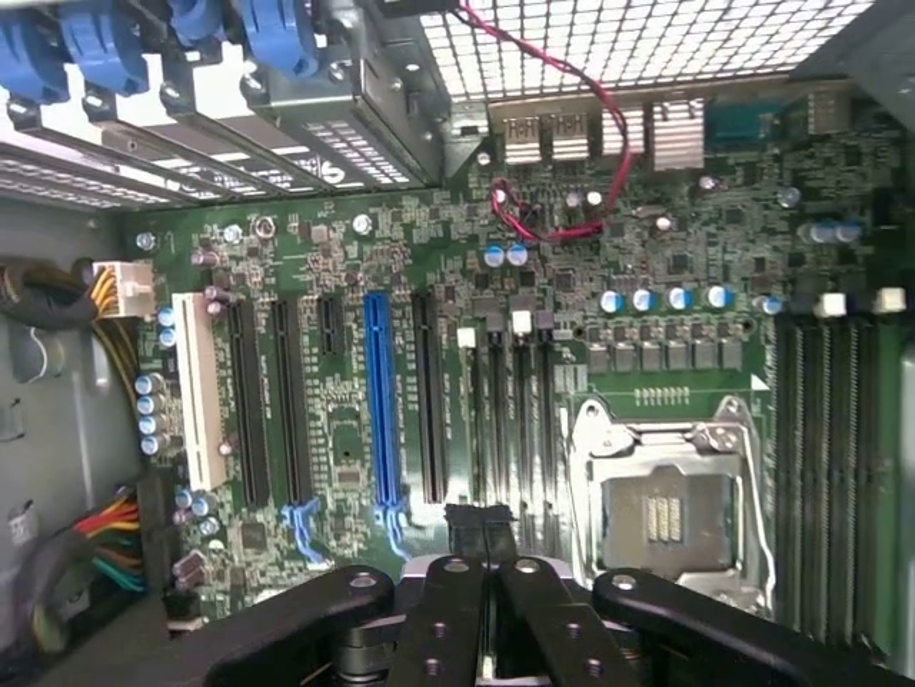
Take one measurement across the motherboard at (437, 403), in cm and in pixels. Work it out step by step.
Physical size ≈ 29.9 cm
Endpoints: (147, 425), (857, 372)
Apparent size = √((857 - 147)² + (425 - 372)²) = 712 px
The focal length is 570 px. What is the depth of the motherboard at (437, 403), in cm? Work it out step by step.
Distance from the camera = focal length · physical size / apparent size = 570 · 29.9 / 712 = 23.9 cm
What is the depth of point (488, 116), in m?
0.206
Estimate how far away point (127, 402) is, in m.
0.259
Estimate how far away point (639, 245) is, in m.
0.228
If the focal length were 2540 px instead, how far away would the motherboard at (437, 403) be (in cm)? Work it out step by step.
Distance from the camera = focal length · physical size / apparent size = 2540 · 29.9 / 712 = 106.7 cm
